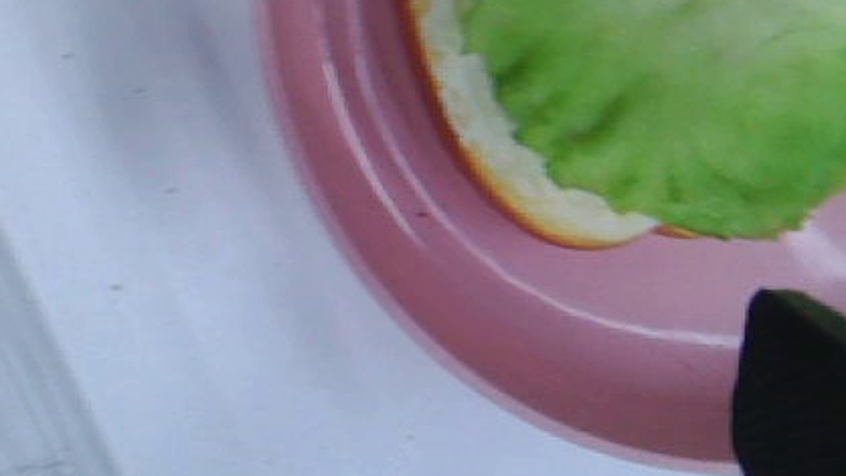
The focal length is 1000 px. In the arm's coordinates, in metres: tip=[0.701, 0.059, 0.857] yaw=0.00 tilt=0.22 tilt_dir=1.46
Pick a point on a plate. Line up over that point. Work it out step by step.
Plate: at (608, 347)
Going straight down, the gripper lands at: (325, 179)
Offset right in the picture: about 0.069 m
Offset up in the picture: about -0.042 m
Picture right, in the arm's axes = (cos(yaw), sin(yaw)) = (cos(0.00), sin(0.00)) = (1.000, 0.000)
Picture up, in the arm's axes = (-sin(yaw), cos(yaw)) = (0.000, 1.000)
Move = offset right * picture right + offset up * picture up = 0.069 * (1.000, 0.000) + (-0.042) * (0.000, 1.000) = (0.069, -0.042) m
Target = tip + move = (0.701, 0.059) + (0.069, -0.042) = (0.770, 0.017) m
Length of the move = sqrt(0.069^2 + (-0.042)^2) = 0.081 m
Lined up to begin with (within 0.02 m)? 0.081 >= 0.02, so no
